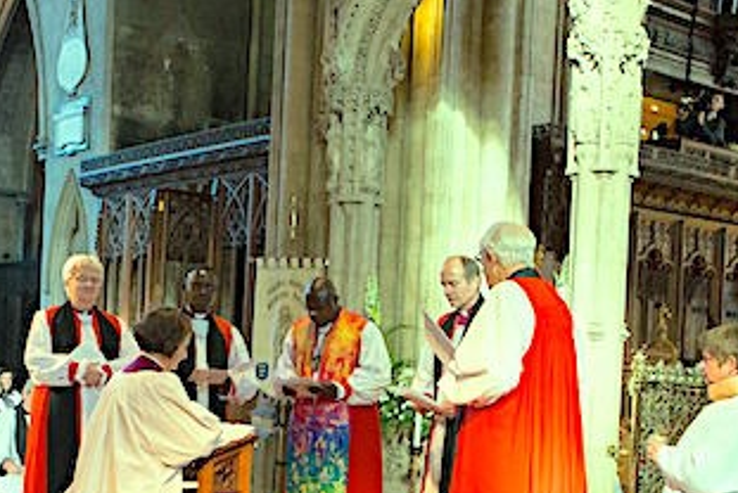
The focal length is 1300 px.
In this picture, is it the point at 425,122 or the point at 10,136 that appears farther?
the point at 10,136

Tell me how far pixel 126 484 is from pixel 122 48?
10.2 meters

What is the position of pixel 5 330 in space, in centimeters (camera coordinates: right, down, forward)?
(-518, 120, 1835)

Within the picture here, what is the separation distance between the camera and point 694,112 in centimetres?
1264

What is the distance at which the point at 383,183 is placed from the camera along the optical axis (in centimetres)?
1009

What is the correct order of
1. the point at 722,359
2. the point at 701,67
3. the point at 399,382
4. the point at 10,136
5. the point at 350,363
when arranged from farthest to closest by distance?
the point at 10,136 → the point at 701,67 → the point at 399,382 → the point at 350,363 → the point at 722,359

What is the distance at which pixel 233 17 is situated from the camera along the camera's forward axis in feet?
49.2

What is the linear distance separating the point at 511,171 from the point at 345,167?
130 cm

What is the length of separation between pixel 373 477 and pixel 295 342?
0.84 metres

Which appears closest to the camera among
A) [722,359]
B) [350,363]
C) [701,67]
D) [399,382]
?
[722,359]

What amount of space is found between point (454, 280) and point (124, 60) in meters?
9.34

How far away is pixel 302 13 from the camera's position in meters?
10.4

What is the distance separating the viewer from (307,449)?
6775 millimetres

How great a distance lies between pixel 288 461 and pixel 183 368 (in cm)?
81

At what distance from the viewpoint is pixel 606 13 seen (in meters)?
7.87

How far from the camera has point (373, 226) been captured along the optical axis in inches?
387

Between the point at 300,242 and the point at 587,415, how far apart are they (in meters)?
3.21

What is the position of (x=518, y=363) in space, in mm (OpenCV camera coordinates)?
(491, 388, 4293)

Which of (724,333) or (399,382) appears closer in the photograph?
(724,333)

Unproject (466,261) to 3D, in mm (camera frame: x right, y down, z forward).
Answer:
(405, 68, 5481)

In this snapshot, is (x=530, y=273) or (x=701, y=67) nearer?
(x=530, y=273)

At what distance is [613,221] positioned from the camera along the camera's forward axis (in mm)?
7834

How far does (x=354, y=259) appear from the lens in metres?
9.72
